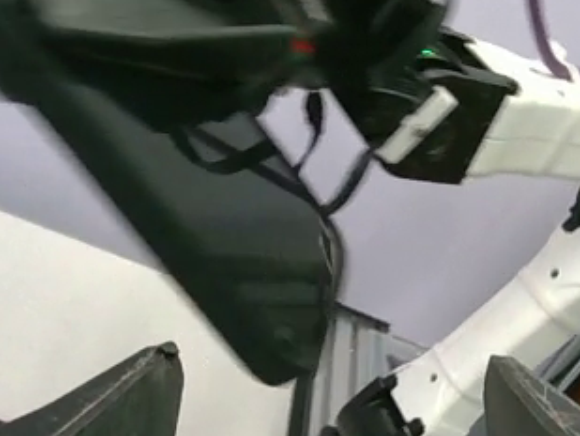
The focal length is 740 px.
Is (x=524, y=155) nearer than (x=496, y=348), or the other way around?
(x=524, y=155)

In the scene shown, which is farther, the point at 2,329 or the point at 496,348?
the point at 2,329

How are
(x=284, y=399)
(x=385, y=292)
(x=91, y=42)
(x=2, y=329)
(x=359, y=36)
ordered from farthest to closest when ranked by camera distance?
(x=385, y=292) > (x=284, y=399) > (x=2, y=329) > (x=359, y=36) > (x=91, y=42)

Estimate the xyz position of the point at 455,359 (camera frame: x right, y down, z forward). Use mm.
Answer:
(124, 106, 540)

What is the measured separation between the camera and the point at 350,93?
0.33 meters

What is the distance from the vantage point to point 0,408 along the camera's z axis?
605mm

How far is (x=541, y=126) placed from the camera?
1.237 feet

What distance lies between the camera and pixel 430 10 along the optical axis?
32.3 centimetres

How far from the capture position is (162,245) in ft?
0.54

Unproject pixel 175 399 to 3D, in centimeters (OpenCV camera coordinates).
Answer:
(-2.3, 3.7, 15.0)

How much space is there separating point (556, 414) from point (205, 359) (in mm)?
660

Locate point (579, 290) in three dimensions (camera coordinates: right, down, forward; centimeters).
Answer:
(20.2, 5.0, 49.8)

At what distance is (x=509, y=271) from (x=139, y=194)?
30.47 inches

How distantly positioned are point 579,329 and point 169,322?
0.42m

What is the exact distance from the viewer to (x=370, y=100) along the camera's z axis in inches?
12.74

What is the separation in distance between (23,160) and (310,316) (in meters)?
0.72

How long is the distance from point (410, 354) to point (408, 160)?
0.59 m

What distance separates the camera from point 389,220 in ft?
2.79

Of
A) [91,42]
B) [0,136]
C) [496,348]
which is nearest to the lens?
[91,42]

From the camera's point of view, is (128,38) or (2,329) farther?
(2,329)

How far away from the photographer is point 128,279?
798mm

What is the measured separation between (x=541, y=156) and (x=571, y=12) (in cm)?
43.5

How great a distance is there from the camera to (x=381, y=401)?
0.57m
